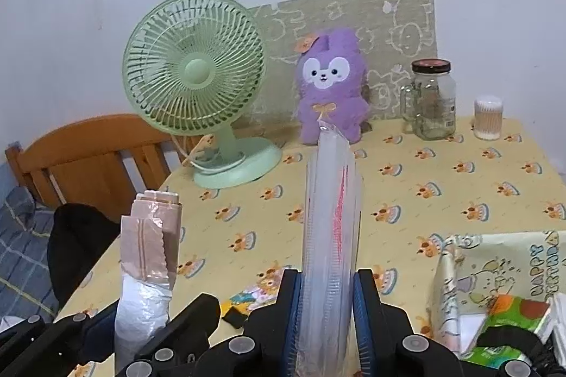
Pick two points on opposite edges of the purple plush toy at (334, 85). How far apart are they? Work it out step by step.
True size ≈ 11.7 cm
Edge pixels: (299, 87), (362, 85)
Size in the image = sqrt((362 - 299)^2 + (87 - 85)^2) = 63 px
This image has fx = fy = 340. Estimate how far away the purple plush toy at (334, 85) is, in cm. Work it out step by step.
Depth = focal length * true size / size in the image = 340 * 11.7 / 63 = 63.1 cm
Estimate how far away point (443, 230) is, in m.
0.380
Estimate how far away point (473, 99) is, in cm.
64.5
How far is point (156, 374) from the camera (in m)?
0.065
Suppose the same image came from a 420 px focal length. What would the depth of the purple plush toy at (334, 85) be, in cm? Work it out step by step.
Depth = focal length * true size / size in the image = 420 * 11.7 / 63 = 78.0 cm
